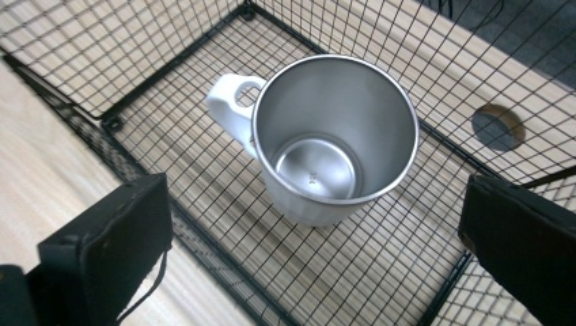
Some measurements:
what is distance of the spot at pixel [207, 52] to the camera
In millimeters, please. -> Close to 301 mm.
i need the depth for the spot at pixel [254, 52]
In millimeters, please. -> Approximately 302 mm.
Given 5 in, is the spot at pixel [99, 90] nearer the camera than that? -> No.
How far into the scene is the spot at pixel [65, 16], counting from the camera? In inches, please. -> Roughly 13 in.
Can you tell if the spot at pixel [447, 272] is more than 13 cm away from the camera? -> Yes.
